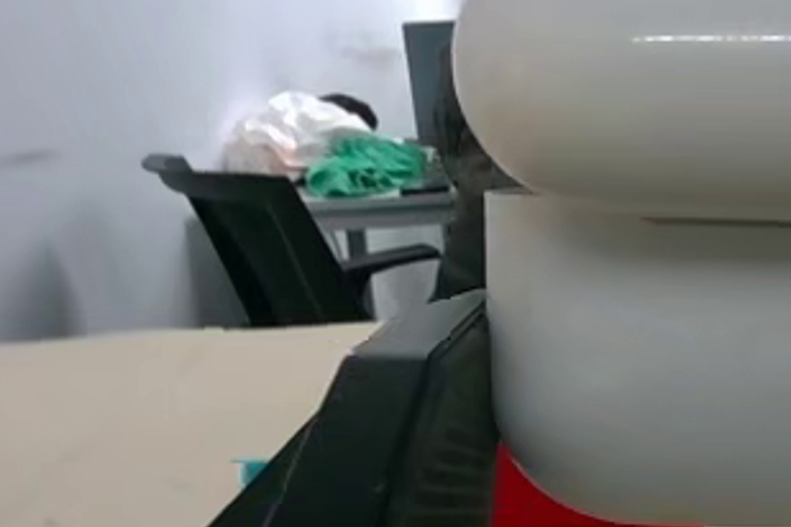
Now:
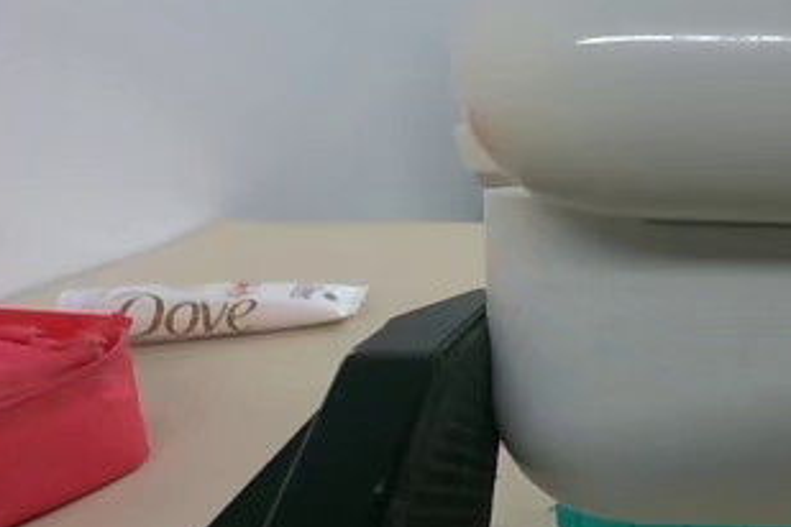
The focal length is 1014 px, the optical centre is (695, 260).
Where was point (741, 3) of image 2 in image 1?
moved
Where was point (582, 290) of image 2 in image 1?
moved
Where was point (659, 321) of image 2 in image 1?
moved
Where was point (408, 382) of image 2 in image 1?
on the gripper
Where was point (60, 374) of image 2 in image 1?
out of view
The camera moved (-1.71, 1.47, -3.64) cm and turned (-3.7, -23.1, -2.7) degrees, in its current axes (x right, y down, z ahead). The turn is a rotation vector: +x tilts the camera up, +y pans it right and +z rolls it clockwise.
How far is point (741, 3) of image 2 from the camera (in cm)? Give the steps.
In image 1: it moved, so can't triangulate
Depth ≈ 7.4 cm
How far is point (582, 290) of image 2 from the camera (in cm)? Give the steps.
In image 1: it moved, so can't triangulate
Depth ≈ 8.4 cm
